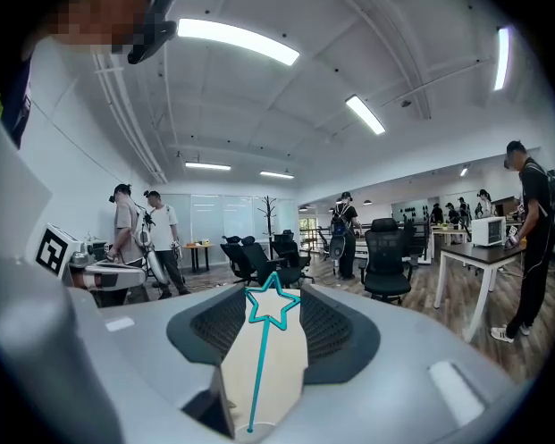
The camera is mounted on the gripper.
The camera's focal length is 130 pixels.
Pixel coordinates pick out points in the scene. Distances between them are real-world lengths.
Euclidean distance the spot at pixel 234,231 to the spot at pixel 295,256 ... 9.8ft
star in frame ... YES
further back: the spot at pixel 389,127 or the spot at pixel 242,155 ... The spot at pixel 242,155
